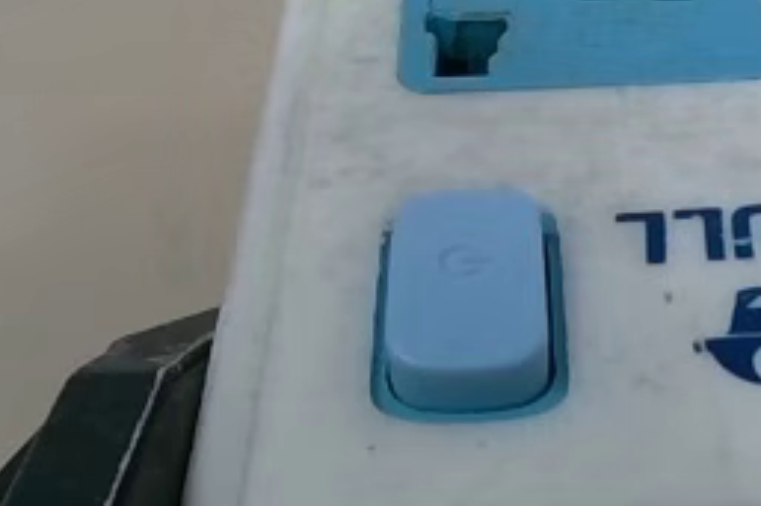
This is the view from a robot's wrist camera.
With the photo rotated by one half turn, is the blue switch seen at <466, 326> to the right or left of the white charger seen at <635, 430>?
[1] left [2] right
2

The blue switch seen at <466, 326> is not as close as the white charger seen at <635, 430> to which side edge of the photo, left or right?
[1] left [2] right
2

